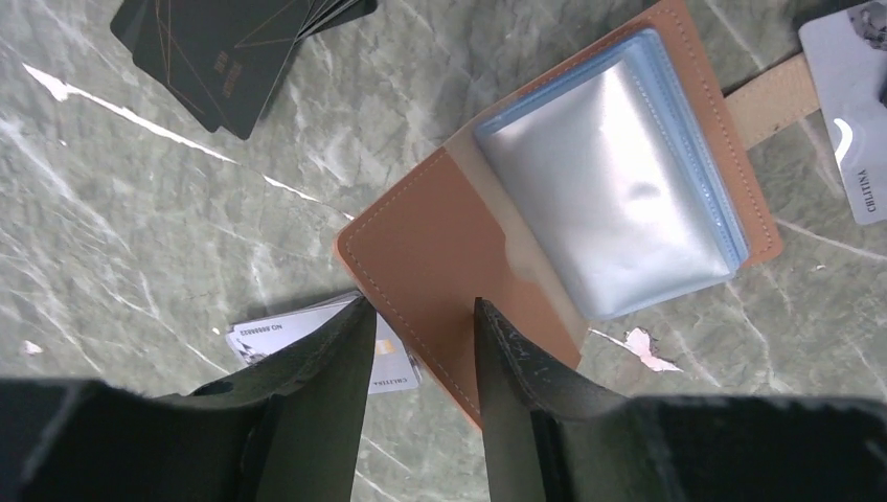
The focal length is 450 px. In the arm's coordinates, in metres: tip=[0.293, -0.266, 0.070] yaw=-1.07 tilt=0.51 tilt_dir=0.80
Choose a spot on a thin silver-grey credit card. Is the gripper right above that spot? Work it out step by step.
Thin silver-grey credit card: pixel (845, 37)
Where the gripper would land: (423, 306)
Offset right in the picture ≈ 0.129 m
Offset up in the picture ≈ 0.083 m
Picture right, in the arm's axes = (cos(yaw), sin(yaw)) = (cos(-1.07), sin(-1.07)) = (0.480, -0.877)
Picture up, in the arm's axes = (-sin(yaw), cos(yaw)) = (0.877, 0.480)
Move = offset right * picture right + offset up * picture up = 0.129 * (0.480, -0.877) + 0.083 * (0.877, 0.480) = (0.135, -0.073) m
Target = tip + move = (0.293, -0.266) + (0.135, -0.073) = (0.428, -0.339) m
Length of the move = sqrt(0.135^2 + (-0.073)^2) = 0.153 m
Lined up (within 0.02 m)? 0.153 >= 0.02, so no
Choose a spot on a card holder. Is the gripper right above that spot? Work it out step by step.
Card holder: pixel (595, 149)
Where the gripper would land: (423, 306)
Offset right in the picture ≈ 0.053 m
Offset up in the picture ≈ 0.047 m
Picture right, in the arm's axes = (cos(yaw), sin(yaw)) = (cos(-1.07), sin(-1.07)) = (0.480, -0.877)
Picture up, in the arm's axes = (-sin(yaw), cos(yaw)) = (0.877, 0.480)
Move = offset right * picture right + offset up * picture up = 0.053 * (0.480, -0.877) + 0.047 * (0.877, 0.480) = (0.067, -0.024) m
Target = tip + move = (0.293, -0.266) + (0.067, -0.024) = (0.360, -0.290) m
Length of the move = sqrt(0.067^2 + (-0.024)^2) = 0.071 m
Lined up (within 0.02 m)? 0.071 >= 0.02, so no
